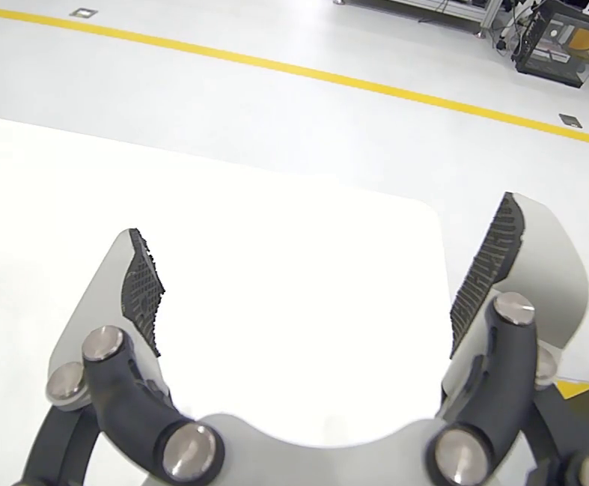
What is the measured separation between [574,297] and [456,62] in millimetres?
2534

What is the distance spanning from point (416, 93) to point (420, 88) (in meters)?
0.066

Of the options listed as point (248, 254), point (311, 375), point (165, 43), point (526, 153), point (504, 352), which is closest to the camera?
point (504, 352)

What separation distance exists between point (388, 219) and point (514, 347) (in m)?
0.348

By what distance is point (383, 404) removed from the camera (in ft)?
0.968

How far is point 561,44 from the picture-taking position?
6.534ft

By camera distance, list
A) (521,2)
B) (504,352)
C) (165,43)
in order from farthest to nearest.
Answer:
(521,2)
(165,43)
(504,352)

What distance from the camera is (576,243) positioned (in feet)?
4.259

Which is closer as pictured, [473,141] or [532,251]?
[532,251]

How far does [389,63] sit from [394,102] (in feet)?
1.436

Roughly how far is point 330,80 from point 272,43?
18.73 inches

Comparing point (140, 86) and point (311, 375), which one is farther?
point (140, 86)

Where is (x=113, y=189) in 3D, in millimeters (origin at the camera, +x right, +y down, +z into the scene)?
(-202, -59, 415)

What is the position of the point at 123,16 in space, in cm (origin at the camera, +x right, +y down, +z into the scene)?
(-102.2, -132.0, 208.1)

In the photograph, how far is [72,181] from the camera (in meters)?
0.417

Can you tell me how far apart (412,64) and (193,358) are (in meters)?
2.218

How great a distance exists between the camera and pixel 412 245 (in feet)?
1.294

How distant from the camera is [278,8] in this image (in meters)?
2.332

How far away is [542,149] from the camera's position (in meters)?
1.646

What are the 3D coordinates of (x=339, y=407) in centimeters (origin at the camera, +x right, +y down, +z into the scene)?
(3.4, 13.2, 29.3)

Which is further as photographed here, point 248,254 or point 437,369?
point 248,254

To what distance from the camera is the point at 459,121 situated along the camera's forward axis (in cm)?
171.2

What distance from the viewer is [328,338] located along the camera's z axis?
0.326 metres
